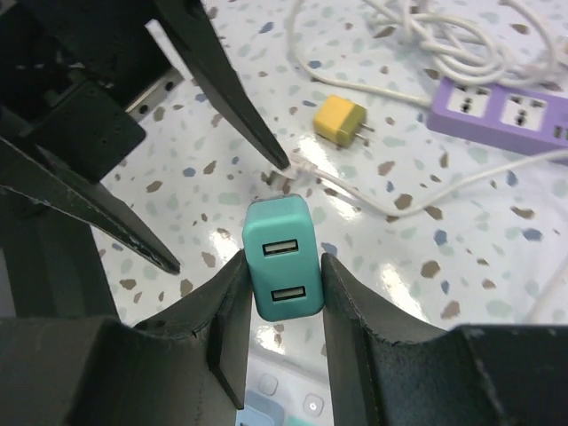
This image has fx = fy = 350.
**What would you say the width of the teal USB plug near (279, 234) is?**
2.5cm wide.

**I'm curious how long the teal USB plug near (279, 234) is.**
It comes to about 4.7cm.

